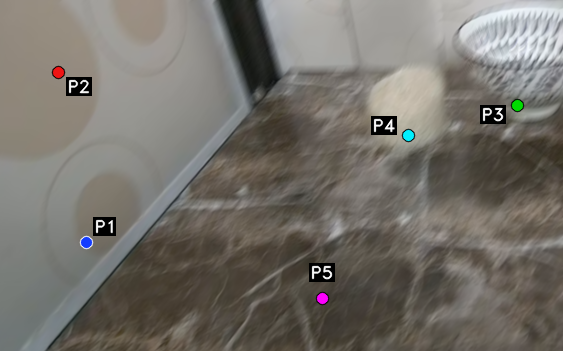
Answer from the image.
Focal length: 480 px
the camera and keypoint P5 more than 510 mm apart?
No
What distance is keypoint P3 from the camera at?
The depth is 335 mm.
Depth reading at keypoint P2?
Depth: 389 mm.
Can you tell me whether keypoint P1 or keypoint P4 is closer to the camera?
Keypoint P4, I think.
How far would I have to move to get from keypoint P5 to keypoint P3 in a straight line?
That's roughly 198 mm.
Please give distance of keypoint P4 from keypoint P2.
About 241 mm, straight-line.
